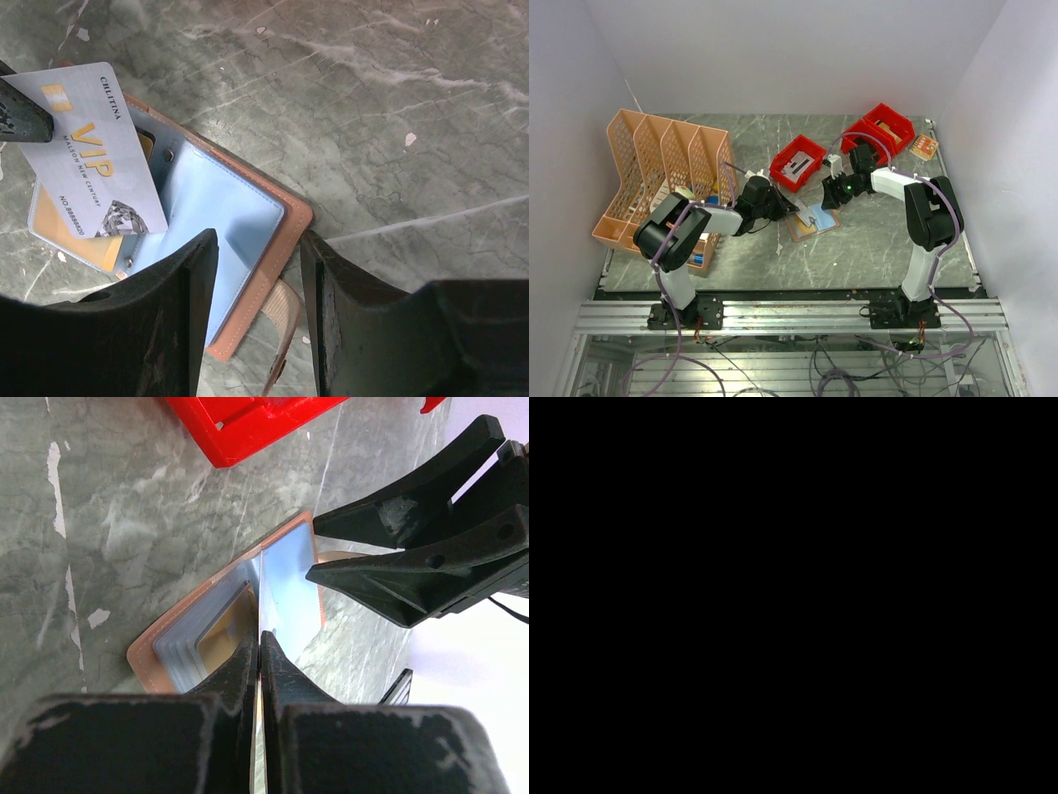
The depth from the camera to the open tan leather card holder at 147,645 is 14 cm.
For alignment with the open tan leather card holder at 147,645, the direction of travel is left.
